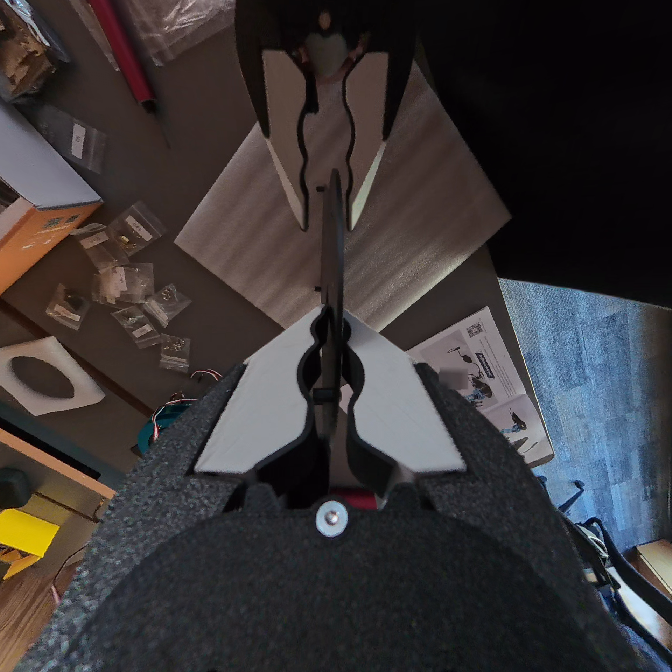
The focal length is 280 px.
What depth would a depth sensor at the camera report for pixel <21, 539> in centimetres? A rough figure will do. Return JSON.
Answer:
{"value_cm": 100}
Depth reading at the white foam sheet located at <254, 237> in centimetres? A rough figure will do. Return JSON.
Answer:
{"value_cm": 35}
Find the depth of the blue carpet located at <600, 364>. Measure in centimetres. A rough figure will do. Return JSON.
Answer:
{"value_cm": 187}
